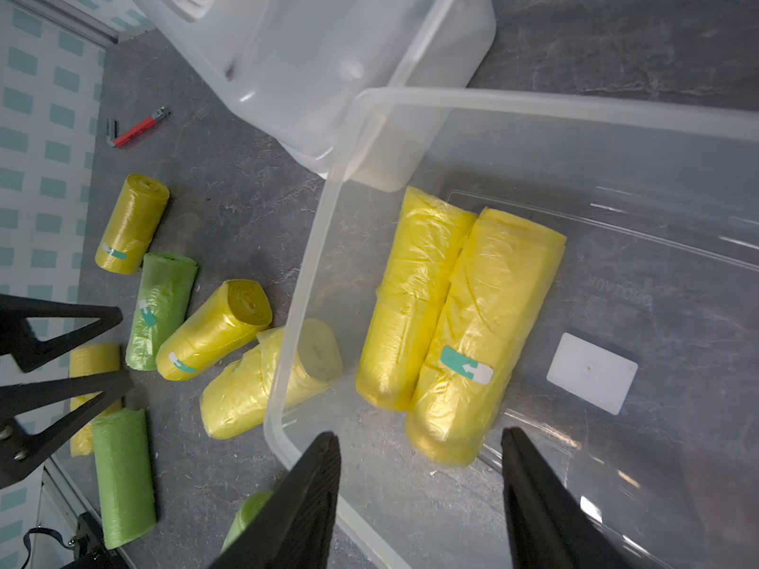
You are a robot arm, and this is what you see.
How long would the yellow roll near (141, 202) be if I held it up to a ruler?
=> I'd put the yellow roll near (141, 202) at 5.2 in.
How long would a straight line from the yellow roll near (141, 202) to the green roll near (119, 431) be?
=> 10.8 in or so.
